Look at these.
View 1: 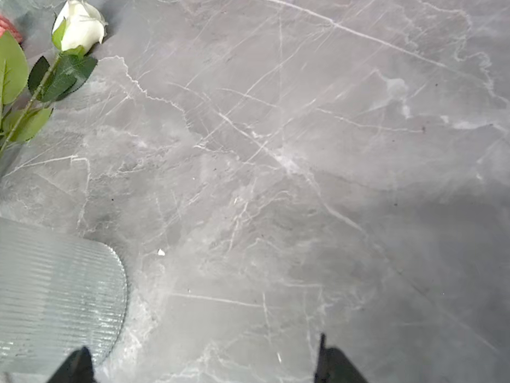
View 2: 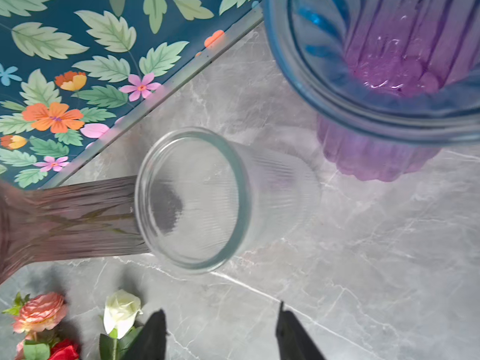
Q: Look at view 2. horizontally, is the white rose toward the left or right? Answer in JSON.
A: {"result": "left"}
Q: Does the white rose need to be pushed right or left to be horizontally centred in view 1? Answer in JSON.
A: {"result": "right"}
